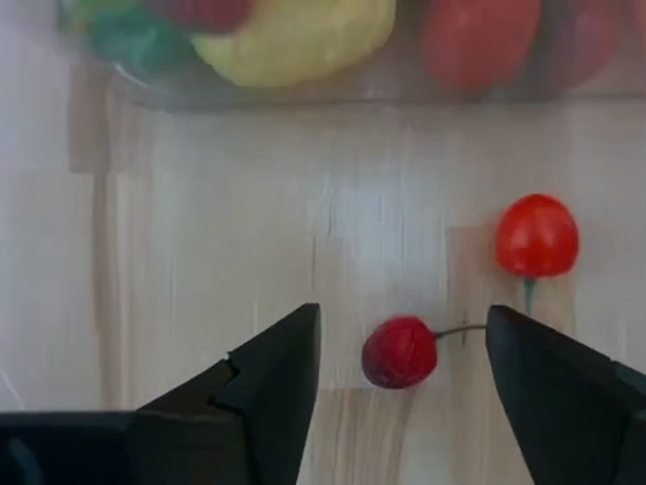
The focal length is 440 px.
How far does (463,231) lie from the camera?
5.30 inches

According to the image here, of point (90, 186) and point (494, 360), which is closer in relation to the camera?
point (494, 360)

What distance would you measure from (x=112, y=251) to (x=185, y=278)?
22mm

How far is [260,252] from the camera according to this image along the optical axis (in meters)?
0.132

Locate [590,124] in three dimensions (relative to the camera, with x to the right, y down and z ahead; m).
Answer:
(0.090, -0.040, 0.138)

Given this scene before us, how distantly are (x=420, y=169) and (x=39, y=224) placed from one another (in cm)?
11.1

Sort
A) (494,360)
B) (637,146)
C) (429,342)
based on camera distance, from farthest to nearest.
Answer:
(637,146) → (429,342) → (494,360)

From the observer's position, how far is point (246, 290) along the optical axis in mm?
131

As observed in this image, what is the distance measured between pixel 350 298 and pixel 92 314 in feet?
0.241

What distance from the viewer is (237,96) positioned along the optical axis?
13.3 cm

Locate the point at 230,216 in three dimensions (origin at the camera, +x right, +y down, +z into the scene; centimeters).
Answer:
(-2.7, -0.8, 13.2)

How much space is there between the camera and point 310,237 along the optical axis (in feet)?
0.435

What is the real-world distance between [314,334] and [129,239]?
0.222ft

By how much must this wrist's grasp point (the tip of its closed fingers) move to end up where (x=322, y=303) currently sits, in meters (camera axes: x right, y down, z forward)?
(-0.021, -0.002, 0.024)

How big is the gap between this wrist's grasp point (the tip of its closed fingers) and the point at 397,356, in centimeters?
1.3

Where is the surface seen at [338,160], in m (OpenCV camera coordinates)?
(0.005, -0.025, 0.134)

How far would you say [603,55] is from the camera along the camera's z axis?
123 millimetres

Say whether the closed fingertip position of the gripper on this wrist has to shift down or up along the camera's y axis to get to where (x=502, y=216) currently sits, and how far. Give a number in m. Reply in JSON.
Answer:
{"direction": "up", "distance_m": 0.029}

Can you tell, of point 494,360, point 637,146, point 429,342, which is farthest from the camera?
point 637,146

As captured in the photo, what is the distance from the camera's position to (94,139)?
0.432 ft

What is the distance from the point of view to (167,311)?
0.130 meters

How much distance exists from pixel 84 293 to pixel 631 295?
17.1cm

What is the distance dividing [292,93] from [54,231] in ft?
0.257

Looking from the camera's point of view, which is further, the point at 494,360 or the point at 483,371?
the point at 483,371

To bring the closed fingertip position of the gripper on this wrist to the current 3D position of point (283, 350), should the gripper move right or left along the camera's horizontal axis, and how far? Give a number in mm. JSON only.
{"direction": "left", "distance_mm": 28}

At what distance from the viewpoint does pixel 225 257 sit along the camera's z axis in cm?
13.1

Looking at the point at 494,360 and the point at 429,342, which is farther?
the point at 429,342
